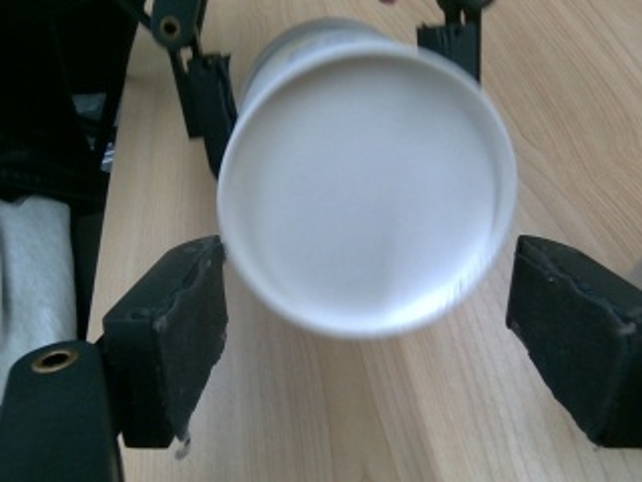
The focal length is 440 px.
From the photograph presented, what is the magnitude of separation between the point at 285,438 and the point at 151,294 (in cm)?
13.0

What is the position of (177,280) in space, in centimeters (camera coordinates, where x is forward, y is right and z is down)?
(8.0, -2.6, 0.7)

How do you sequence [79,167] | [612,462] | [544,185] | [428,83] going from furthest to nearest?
1. [79,167]
2. [544,185]
3. [612,462]
4. [428,83]

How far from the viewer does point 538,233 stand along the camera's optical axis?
0.209m

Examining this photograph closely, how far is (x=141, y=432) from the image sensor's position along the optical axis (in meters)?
0.070

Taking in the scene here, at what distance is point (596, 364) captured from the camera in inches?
2.74

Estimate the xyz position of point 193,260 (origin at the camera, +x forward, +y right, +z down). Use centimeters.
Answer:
(8.9, -2.6, 0.4)

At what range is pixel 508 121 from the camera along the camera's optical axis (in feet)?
0.822

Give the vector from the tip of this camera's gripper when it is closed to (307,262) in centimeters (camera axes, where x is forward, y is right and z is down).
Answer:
(0.1, -1.5, -0.1)

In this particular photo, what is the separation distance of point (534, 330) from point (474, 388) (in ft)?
0.328

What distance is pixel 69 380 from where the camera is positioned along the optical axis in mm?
61

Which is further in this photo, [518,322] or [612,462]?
[612,462]

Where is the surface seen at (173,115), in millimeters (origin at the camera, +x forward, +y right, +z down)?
(313, -105, -90)

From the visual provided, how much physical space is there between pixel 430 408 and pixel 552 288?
0.112 m

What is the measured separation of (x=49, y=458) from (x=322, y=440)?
0.144 metres

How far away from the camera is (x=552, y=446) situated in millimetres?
160

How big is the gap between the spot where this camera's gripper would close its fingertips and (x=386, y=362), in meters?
0.092

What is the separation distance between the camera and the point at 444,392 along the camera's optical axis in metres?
0.178

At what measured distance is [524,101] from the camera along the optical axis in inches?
10.12

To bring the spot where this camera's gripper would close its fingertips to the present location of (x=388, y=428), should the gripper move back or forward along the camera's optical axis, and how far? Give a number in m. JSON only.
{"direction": "forward", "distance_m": 0.063}

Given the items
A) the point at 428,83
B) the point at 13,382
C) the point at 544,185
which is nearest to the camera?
the point at 13,382

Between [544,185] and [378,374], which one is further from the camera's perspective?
[544,185]

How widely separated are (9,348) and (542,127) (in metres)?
0.312

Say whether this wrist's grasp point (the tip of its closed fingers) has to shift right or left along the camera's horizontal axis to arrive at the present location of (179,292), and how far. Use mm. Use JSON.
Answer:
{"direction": "left", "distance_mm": 36}

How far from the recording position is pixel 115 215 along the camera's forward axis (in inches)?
10.66
